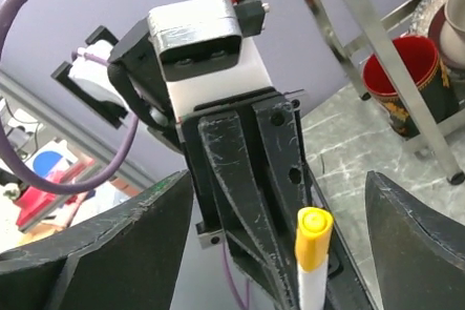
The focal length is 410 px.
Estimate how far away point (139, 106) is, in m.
0.305
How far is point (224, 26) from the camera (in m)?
0.196
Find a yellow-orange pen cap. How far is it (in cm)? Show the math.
Pixel: (315, 221)
Edges: (297, 238), (329, 241)
Apparent span = √((329 - 297)² + (241 - 238)²) = 32 px
True span ≈ 1.2 cm
Depth = focal length · true span / apparent span = 410 · 1.2 / 32 = 15.4 cm
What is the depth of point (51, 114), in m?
0.722
